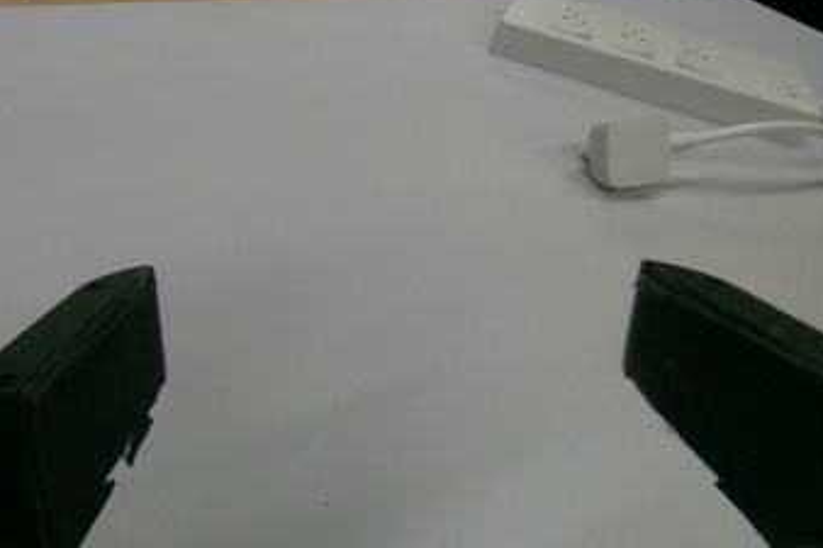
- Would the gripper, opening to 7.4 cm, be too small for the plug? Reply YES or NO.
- NO
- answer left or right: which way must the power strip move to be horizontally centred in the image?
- left
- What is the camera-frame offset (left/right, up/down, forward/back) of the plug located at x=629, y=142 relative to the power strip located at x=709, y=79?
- left: 9.7 cm, down: 5.9 cm, back: 7.8 cm
